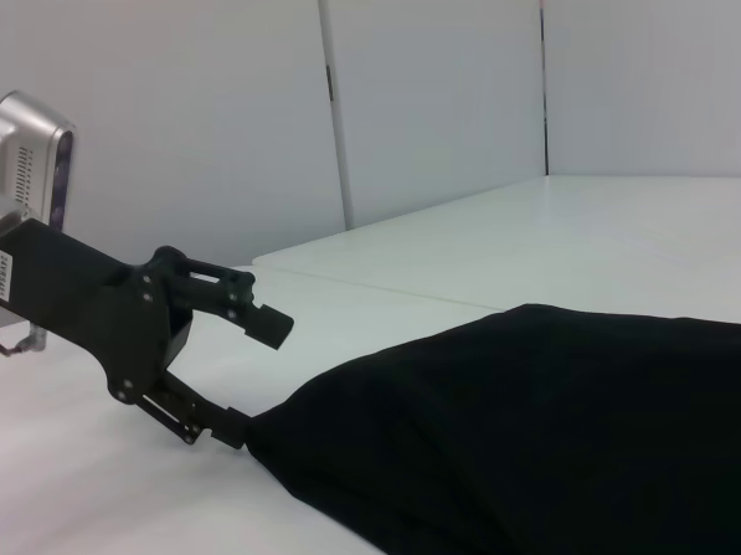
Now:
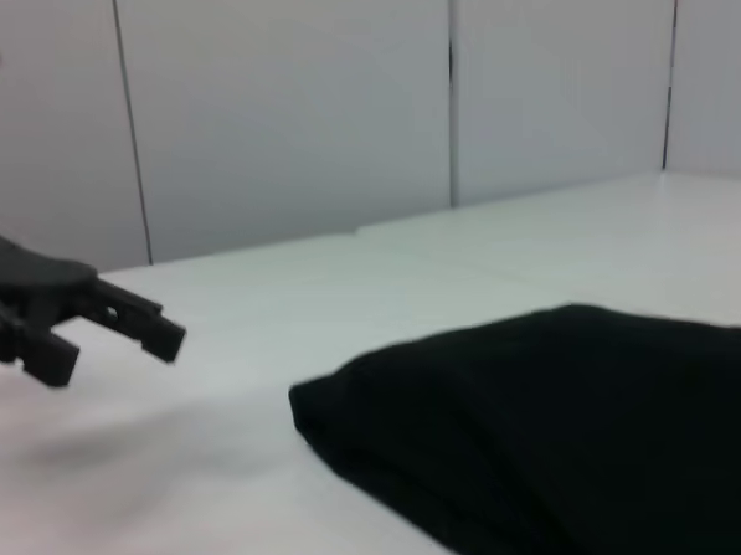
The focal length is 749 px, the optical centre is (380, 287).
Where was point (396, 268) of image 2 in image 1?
[293, 295]
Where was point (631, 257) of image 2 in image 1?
[521, 262]
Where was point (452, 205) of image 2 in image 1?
[348, 226]
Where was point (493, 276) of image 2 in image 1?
[390, 293]
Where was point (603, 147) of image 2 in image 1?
[488, 157]
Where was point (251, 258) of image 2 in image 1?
hidden
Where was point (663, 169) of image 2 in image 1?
[546, 174]
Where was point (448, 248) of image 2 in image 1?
[345, 270]
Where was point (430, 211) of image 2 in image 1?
[326, 234]
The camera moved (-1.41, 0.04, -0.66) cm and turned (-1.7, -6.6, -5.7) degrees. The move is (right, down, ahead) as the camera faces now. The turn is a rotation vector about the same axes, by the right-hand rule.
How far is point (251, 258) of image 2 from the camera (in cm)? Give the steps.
Same point in image 1: hidden, so can't triangulate
Depth ≈ 78.4 cm
